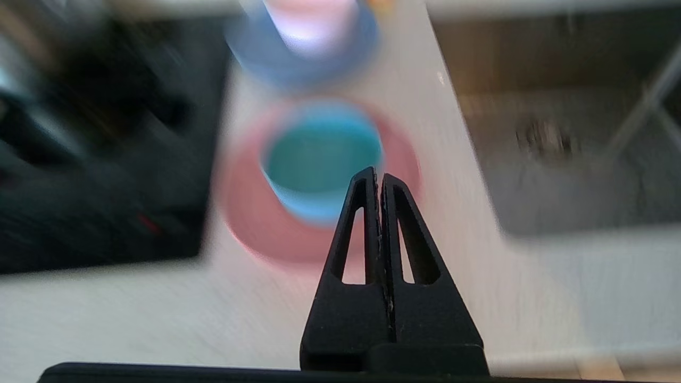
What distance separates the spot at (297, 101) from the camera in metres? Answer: 0.373 m
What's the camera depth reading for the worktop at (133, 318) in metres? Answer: 0.262 m
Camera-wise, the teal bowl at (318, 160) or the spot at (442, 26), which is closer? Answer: The teal bowl at (318, 160)
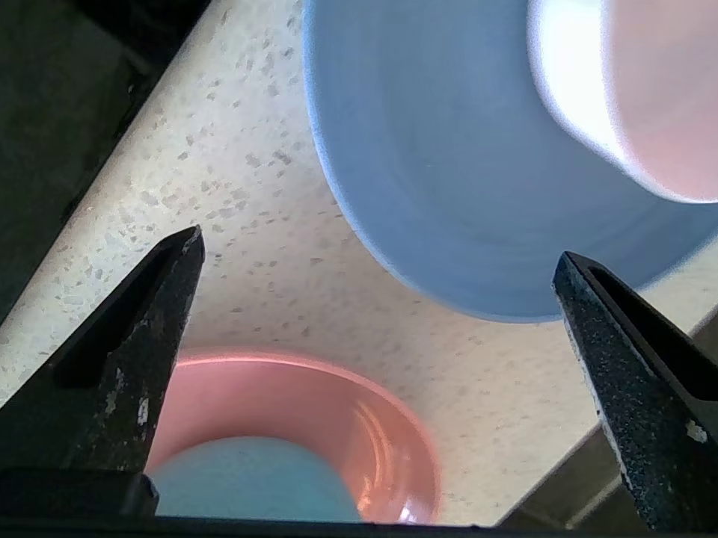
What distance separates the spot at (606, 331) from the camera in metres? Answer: 0.091 m
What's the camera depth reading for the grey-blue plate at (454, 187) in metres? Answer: 0.179 m
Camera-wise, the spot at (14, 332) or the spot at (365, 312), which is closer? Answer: The spot at (14, 332)
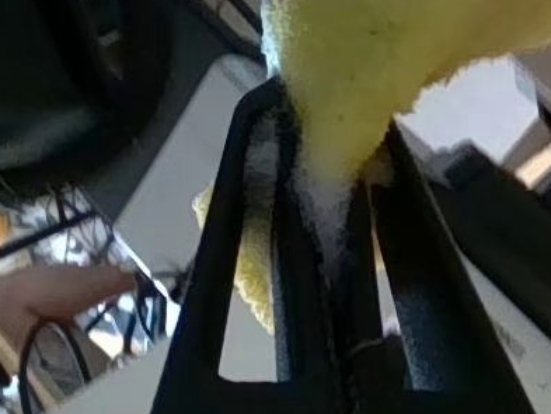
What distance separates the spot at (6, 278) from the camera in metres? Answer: 2.047 m
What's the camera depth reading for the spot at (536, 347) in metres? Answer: 0.411 m
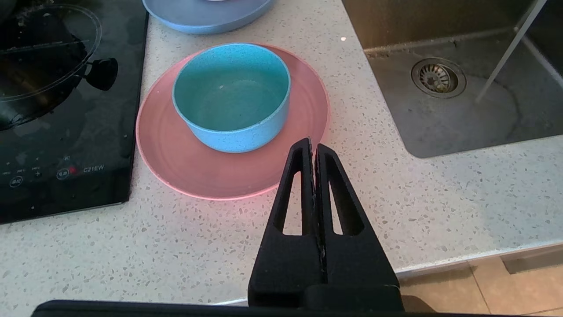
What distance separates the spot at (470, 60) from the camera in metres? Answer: 0.578 m
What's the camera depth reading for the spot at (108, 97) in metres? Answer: 0.291 m
